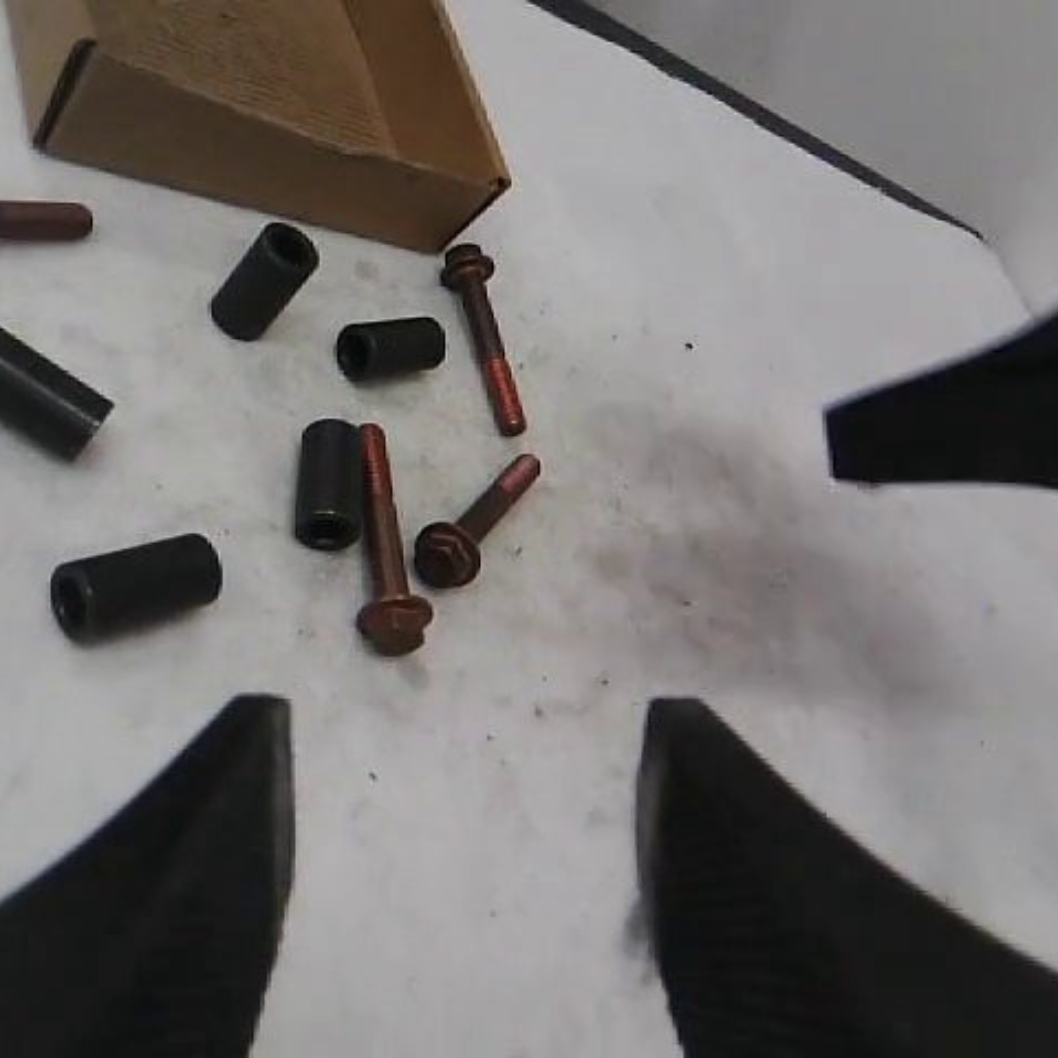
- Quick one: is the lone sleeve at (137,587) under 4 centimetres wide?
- yes
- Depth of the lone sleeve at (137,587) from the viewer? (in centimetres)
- roughly 23.9 centimetres
